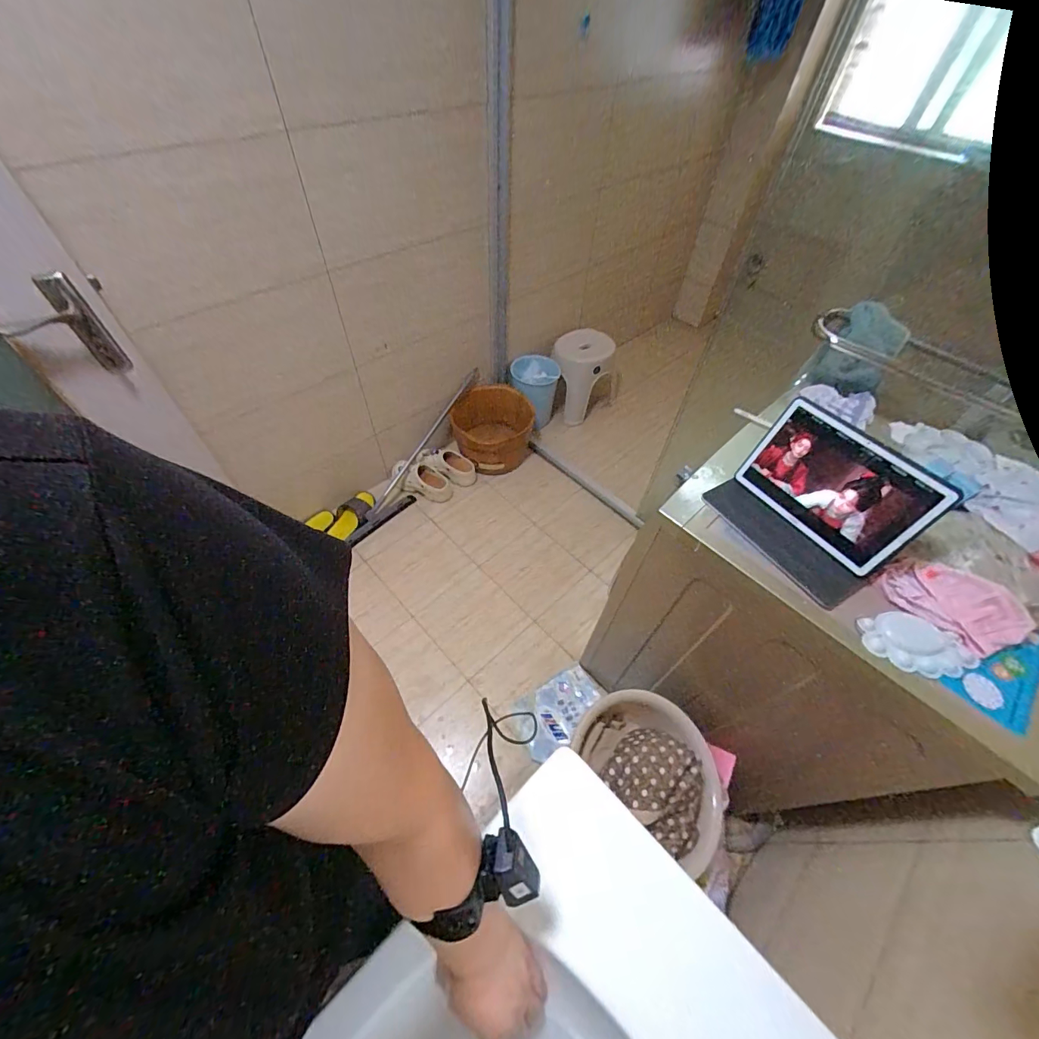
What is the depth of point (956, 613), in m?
0.655
